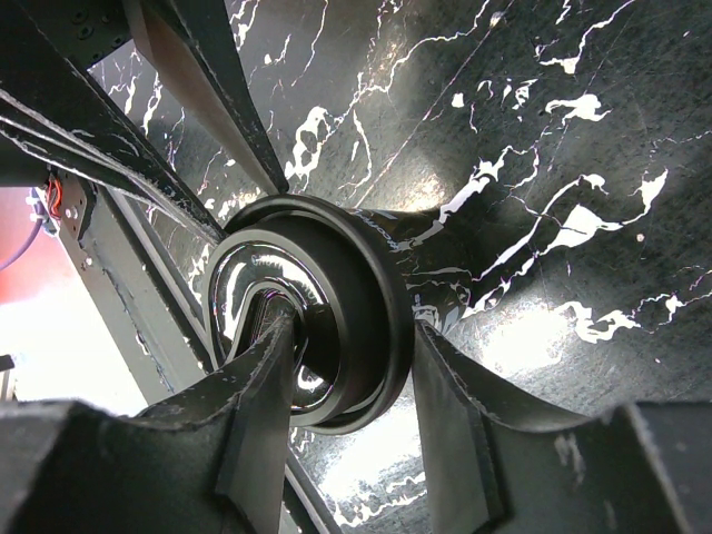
Tell me how far into the scene the spot at <397, 22> sits, measured from the camera. About 21.8 centimeters.
How far apart are the spot at <69, 375> and the spot at <397, 22> in real space, point to point? About 61.7 centimeters.
Using depth, how far is the spot at <135, 229> from the spot at <365, 318>? About 36.3 centimeters.
